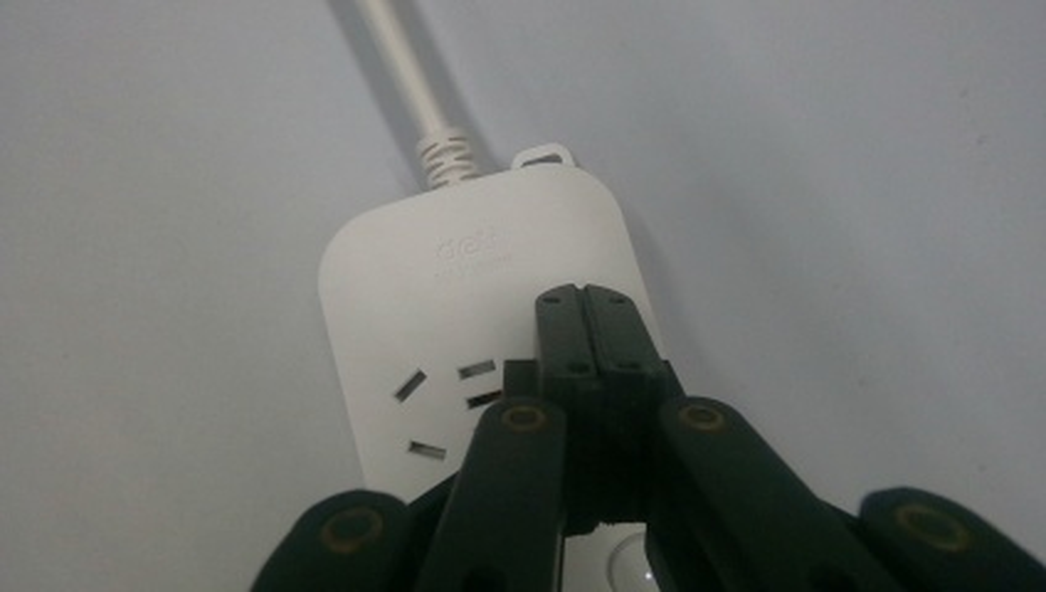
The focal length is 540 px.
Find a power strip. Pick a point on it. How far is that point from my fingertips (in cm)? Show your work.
Where the fingertips would meet: pixel (564, 336), depth ≈ 11.2 cm
Power strip: pixel (467, 265), depth ≈ 10.8 cm
Forward = object depth − fingertip depth = 10.8 − 11.2 = -0.4 cm
Right of the fingertips ≈ -2.0 cm
Down from the fingertips ≈ -1.5 cm
Total distance = √(forward² + right² + down²) = √((-0.4)² + (-2.0)² + (-1.5)²) = 2.5 cm
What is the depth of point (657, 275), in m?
0.141
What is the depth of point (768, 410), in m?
0.138
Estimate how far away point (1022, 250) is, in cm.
14.0
